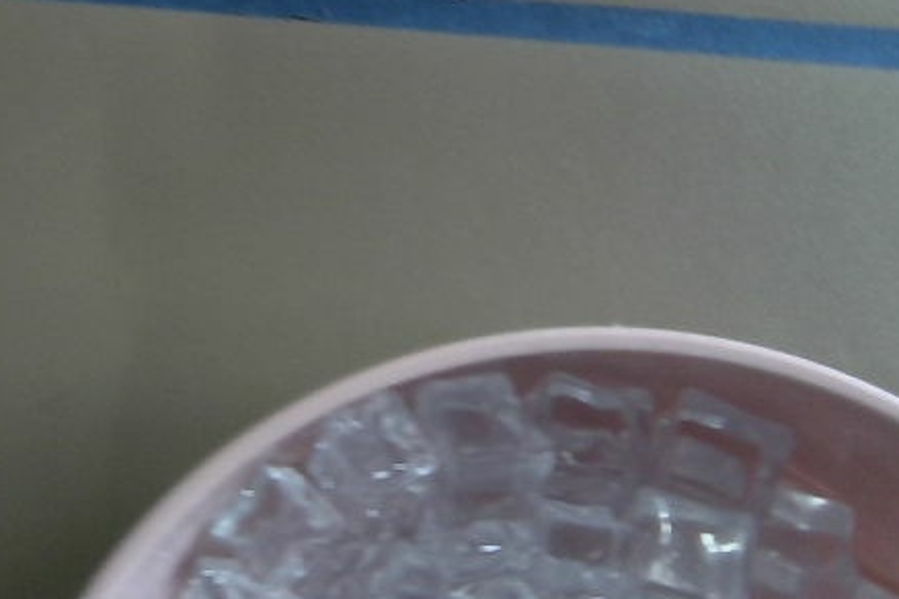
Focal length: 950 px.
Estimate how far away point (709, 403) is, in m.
0.185
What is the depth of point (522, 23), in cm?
24.4
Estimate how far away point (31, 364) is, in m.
0.253
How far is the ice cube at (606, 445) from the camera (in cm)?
19.0
